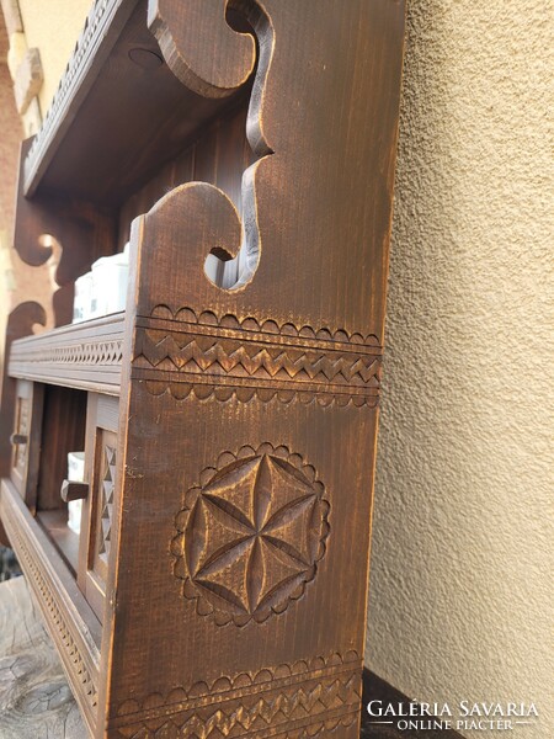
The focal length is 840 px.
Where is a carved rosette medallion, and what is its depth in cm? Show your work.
Pixel: (251, 535)
Opposite edges: (216, 622), (288, 451)
Size in the image = sqrt((288 - 216)**2 + (622 - 451)**2) = 186 px
Real size ~ 12.0 cm
Distance from the camera = focal length * real size / size in the image = 840 * 12.0 / 186 = 54.2 cm
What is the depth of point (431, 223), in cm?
69.2
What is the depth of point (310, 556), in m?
0.56
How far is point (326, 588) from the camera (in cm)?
57.1
